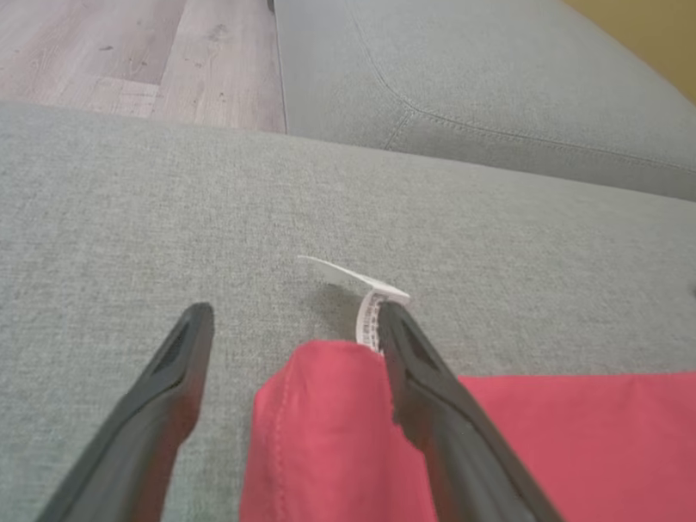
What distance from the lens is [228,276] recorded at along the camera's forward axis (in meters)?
0.155

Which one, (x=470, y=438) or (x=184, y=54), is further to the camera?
(x=184, y=54)

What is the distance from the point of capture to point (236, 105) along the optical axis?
3.147ft

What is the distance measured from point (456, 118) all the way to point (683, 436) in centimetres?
34.3

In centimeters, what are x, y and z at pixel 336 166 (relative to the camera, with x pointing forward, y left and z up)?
(24.0, 0.7, 5.3)

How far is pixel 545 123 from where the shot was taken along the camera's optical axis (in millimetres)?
466

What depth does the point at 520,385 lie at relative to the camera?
153 mm

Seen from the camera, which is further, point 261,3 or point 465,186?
point 261,3

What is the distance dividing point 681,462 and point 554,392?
0.045m

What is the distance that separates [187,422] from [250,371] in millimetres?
52

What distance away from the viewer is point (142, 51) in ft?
3.308

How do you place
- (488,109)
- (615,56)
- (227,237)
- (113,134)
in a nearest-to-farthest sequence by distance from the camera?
1. (227,237)
2. (113,134)
3. (488,109)
4. (615,56)

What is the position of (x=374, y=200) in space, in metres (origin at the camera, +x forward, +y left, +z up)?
(0.221, -0.013, 0.031)

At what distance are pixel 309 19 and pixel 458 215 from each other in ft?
2.018

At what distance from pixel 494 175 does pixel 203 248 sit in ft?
0.671

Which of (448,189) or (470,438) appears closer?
(470,438)

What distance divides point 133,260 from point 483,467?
0.437ft

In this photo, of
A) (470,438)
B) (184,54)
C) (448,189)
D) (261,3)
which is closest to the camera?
(470,438)

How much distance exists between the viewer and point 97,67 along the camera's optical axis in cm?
90.3

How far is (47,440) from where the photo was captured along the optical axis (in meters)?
0.099

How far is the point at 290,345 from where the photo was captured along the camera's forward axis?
5.56 inches

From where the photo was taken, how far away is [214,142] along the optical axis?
225mm

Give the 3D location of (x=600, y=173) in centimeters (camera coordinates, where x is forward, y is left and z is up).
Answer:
(49.1, -27.0, 9.4)
